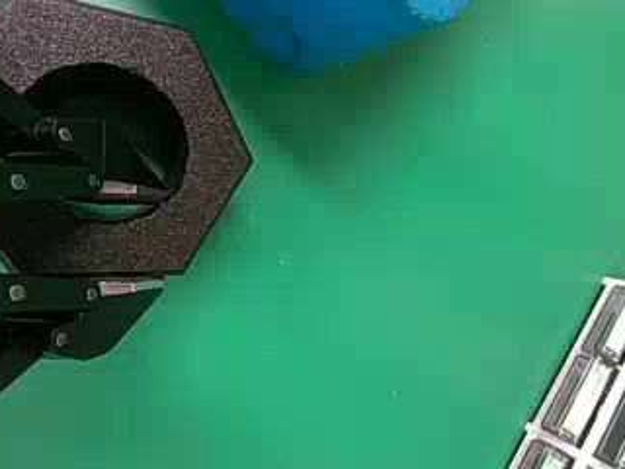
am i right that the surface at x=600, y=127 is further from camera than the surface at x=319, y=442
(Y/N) Y.
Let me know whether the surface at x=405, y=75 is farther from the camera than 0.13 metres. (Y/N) Y.
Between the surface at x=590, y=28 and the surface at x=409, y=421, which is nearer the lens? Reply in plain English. The surface at x=409, y=421, I think.
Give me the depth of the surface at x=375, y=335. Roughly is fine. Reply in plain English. I'd estimate 0.26 metres.
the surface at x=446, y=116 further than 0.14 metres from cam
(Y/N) Y.
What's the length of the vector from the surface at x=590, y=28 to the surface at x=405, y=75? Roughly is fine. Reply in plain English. About 0.19 metres, straight-line.
